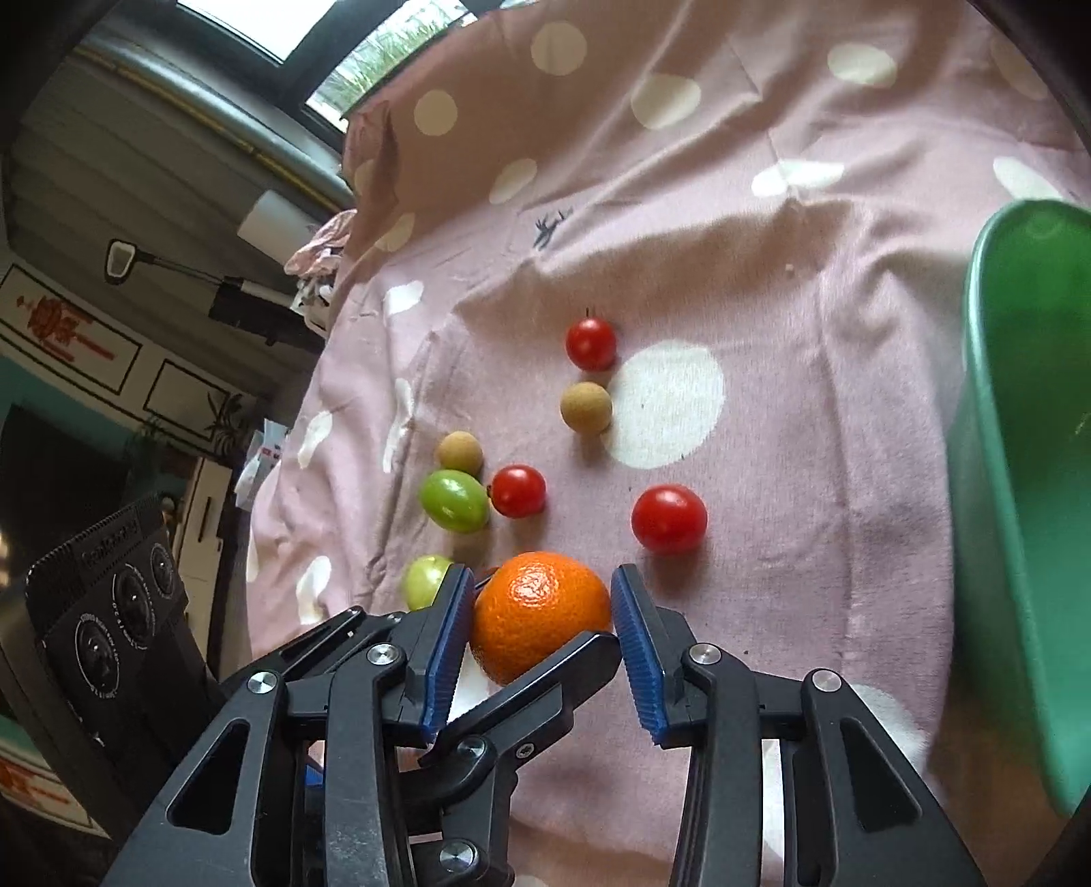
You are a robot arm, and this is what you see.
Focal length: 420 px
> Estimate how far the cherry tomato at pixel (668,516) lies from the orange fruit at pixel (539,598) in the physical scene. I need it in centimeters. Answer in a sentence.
They're about 6.6cm apart.
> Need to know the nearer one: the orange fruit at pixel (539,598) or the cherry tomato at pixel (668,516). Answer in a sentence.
I'd say the orange fruit.
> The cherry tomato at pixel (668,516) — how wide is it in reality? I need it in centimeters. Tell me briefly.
Something like 3.0cm.
